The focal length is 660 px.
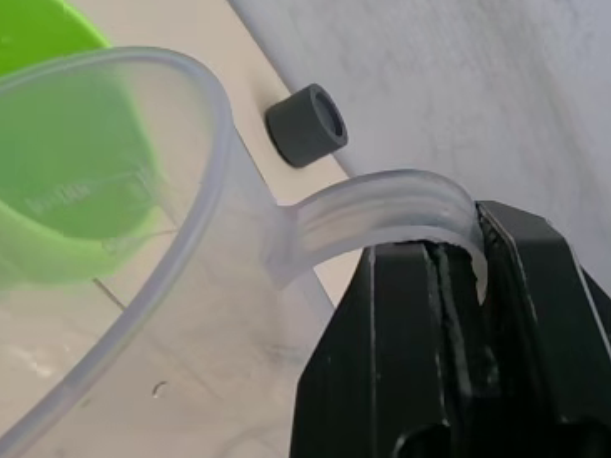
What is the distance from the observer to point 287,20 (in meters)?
0.65

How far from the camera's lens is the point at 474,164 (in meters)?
0.70

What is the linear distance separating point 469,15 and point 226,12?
0.742 feet

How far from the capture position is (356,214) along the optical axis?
87 mm

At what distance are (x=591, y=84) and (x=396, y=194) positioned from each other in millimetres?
626

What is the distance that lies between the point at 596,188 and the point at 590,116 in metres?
0.08

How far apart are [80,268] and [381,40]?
1.718 ft

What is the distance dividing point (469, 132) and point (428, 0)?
0.14m

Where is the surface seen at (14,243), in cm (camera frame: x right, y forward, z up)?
(-7.1, 17.1, -0.4)

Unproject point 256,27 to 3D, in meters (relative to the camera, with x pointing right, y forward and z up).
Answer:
(-0.045, 0.643, 0.191)

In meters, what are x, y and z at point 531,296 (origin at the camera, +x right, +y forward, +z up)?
(0.023, 0.064, -0.007)

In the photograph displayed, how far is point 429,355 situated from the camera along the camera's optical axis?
61 millimetres

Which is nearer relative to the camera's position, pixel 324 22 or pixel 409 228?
pixel 409 228

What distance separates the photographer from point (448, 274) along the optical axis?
74 mm

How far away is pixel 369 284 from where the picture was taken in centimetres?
7.0

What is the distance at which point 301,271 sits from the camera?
9.2 cm

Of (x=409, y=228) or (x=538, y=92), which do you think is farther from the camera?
(x=538, y=92)

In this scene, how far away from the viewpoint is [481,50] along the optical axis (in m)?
0.63

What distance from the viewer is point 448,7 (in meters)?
0.62
